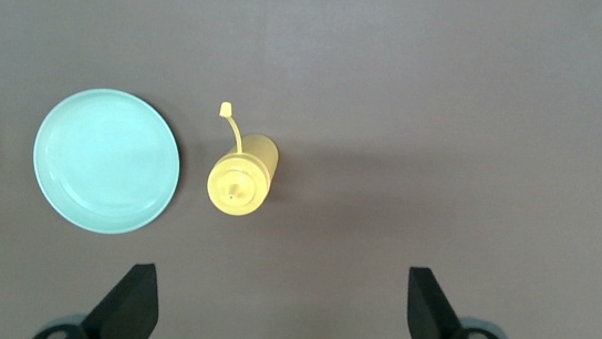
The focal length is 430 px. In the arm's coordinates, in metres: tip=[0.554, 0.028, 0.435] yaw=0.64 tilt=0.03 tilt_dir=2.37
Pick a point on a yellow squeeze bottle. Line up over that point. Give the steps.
Yellow squeeze bottle: at (241, 177)
Where the gripper would land: (305, 138)
Offset right in the picture ≈ -0.062 m
Offset up in the picture ≈ -0.019 m
Picture right, in the arm's axes = (cos(yaw), sin(yaw)) = (cos(0.64), sin(0.64)) = (0.802, 0.597)
Picture up, in the arm's axes = (-sin(yaw), cos(yaw)) = (-0.597, 0.802)
Move = offset right × picture right + offset up × picture up = -0.062 × (0.802, 0.597) + (-0.019) × (-0.597, 0.802) = (-0.038, -0.052) m
New position = tip + move = (0.554, 0.028) + (-0.038, -0.052) = (0.516, -0.024) m
Length of the move = √((-0.038)² + (-0.052)²) = 0.064 m
Lined up before moving (within 0.02 m)? 0.064 ≥ 0.02, so no
